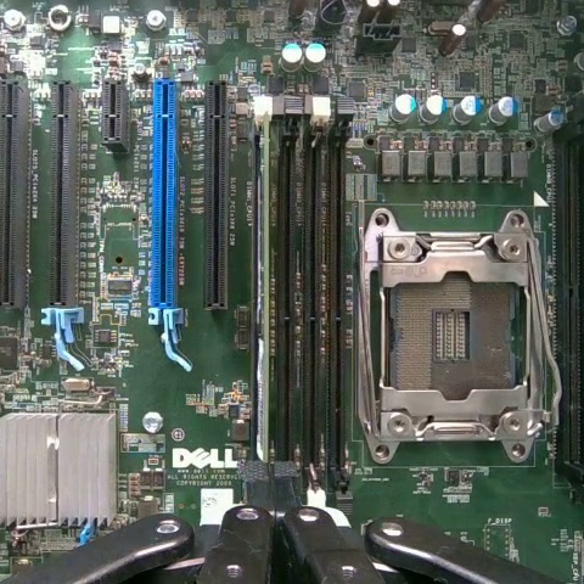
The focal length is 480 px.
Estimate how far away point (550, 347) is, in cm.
19.7
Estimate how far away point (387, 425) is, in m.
0.192
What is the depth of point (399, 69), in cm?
20.0
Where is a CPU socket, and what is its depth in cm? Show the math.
Location: (449, 307)
Opposite edges: (452, 233), (454, 440)
Size in the image = sqrt((454 - 452)^2 + (440 - 233)^2) = 207 px
Physical size: about 8.4 cm
Distance = focal length * physical size / size in the image = 480 * 8.4 / 207 = 19.5 cm
